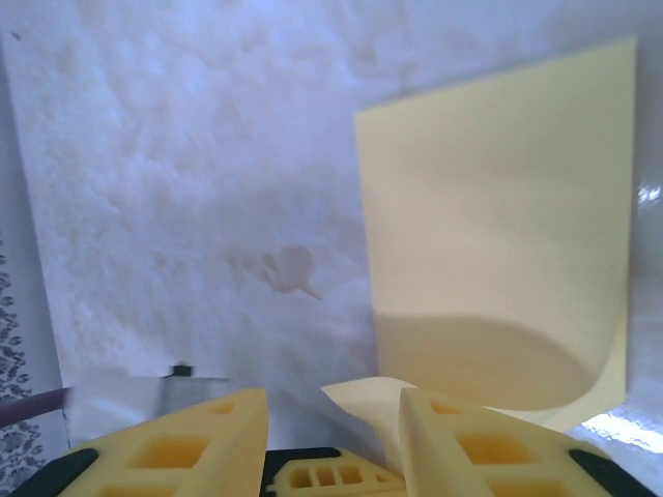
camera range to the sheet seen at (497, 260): 14.4 cm
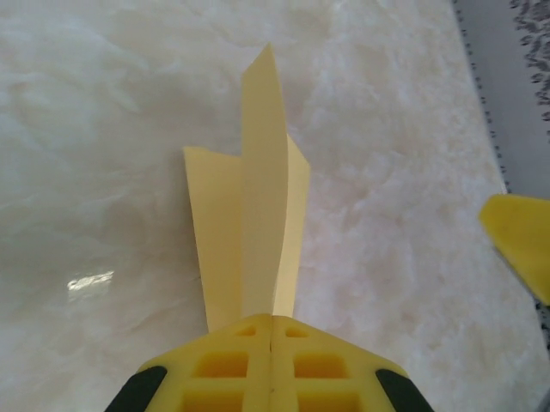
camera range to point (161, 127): 19.3 cm
